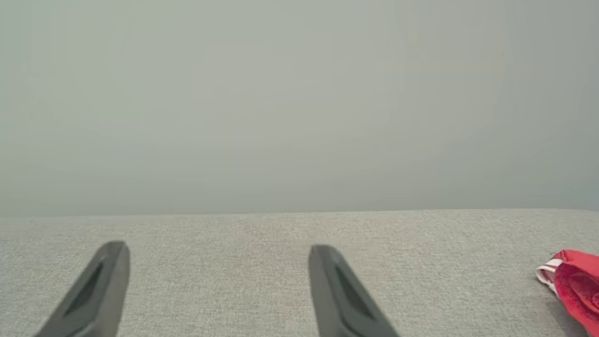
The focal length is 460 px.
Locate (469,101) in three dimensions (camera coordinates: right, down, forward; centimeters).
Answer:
(21.0, -8.2, 64.1)

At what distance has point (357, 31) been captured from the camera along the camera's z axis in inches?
23.84

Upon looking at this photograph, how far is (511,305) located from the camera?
34.0 cm

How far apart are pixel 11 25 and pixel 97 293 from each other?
67.4 cm

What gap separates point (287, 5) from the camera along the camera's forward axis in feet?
1.940

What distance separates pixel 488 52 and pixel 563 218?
228 millimetres

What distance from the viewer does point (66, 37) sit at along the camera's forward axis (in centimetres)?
60.5

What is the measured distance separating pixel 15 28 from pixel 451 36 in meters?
0.580

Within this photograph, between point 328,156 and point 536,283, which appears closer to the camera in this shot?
point 536,283

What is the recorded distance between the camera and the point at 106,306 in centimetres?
8.2

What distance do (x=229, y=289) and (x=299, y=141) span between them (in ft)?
1.151

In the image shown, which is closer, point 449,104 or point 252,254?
point 252,254

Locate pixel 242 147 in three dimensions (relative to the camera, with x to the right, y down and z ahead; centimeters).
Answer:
(-8.3, -3.0, 66.7)

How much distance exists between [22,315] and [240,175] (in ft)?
1.363

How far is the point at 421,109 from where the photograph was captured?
2.113ft

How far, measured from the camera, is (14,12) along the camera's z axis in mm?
591

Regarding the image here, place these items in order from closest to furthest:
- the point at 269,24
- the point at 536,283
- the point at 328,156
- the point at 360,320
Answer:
the point at 360,320 → the point at 536,283 → the point at 269,24 → the point at 328,156

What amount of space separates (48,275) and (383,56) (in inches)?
18.58

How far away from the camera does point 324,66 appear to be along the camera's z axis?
2.043ft

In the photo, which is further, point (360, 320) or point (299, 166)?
point (299, 166)

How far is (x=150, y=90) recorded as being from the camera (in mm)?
634

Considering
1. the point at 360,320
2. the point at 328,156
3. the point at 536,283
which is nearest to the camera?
the point at 360,320

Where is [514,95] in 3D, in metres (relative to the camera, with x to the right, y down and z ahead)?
(0.261, -0.089, 0.639)
